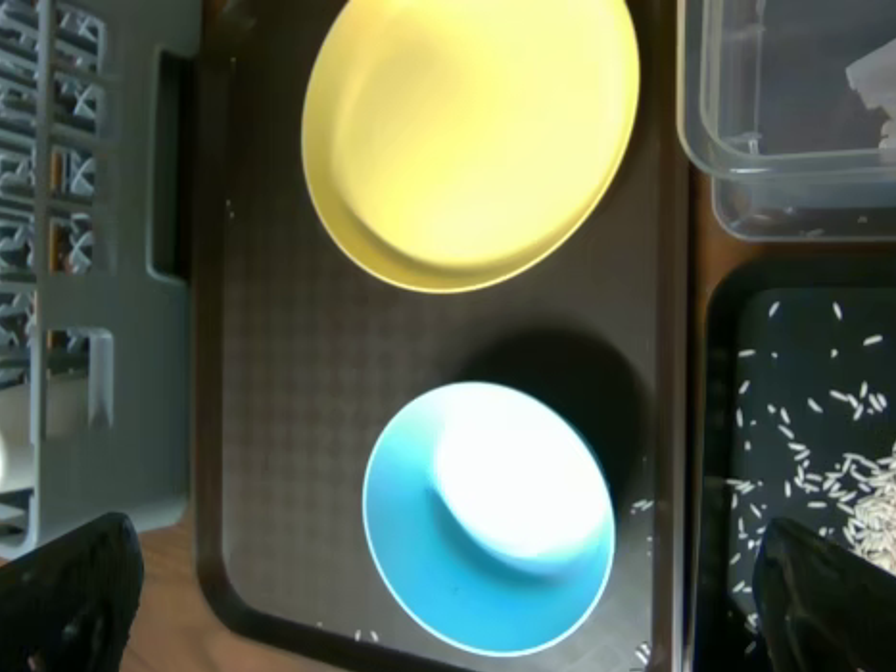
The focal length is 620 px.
How far across, left or right, is the light blue bowl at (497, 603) from the jaws? (in millimetres) Leave out the unit. Count right as positive.
28
How far across, left or right, is the yellow plate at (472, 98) from the jaws? (in millimetres) Leave out the unit. Use signs: + is right.
16
How much reach is still needed along the approach axis to get level with the light blue bowl? (in millimetres) Leave out the unit.
150
How far does the hand have to reach forward to get level with the yellow plate? (in millimetres) Leave out the unit.
278
